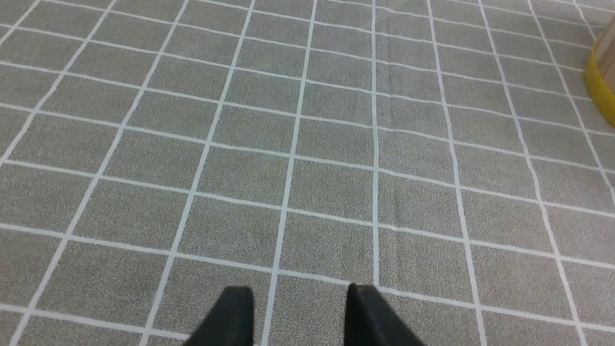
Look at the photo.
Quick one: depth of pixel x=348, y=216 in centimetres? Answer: The image puts pixel x=348, y=216 at a depth of 29.2 cm.
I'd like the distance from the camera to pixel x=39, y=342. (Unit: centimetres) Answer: Pixel x=39, y=342 is at a depth of 21.4 cm.
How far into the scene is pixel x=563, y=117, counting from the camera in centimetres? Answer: The depth of pixel x=563, y=117 is 39.5 cm.
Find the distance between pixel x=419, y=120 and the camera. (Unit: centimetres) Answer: The depth of pixel x=419, y=120 is 36.4 cm.
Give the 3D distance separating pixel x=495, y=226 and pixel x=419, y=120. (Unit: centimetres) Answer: Taking depth into account, pixel x=495, y=226 and pixel x=419, y=120 are 9.1 cm apart.
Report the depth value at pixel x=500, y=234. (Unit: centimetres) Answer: From the look of it, pixel x=500, y=234 is 30.1 cm from the camera.
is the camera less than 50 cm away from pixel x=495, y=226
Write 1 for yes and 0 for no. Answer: 1
